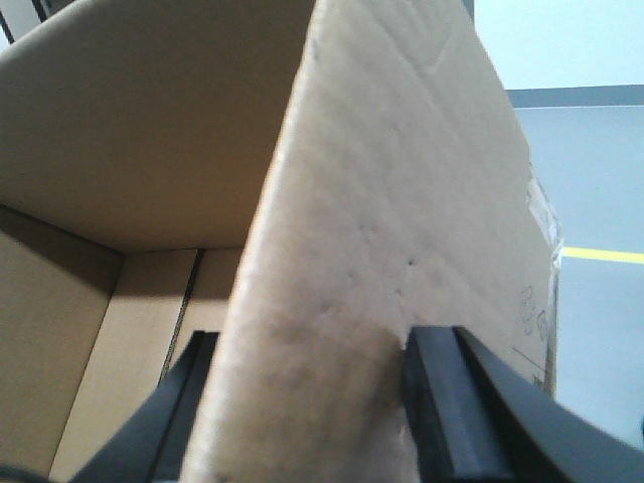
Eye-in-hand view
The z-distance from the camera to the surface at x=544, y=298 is 23 centimetres.
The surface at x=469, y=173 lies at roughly 15 centimetres from the camera.
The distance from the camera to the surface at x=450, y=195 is 14 centimetres.
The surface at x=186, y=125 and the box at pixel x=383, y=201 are 16 centimetres apart.
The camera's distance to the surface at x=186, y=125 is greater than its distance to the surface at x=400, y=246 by 12 centimetres.
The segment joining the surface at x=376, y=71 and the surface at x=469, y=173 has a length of 5 centimetres.
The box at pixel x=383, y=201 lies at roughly 11 centimetres from the camera.
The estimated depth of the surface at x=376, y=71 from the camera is 11 centimetres.
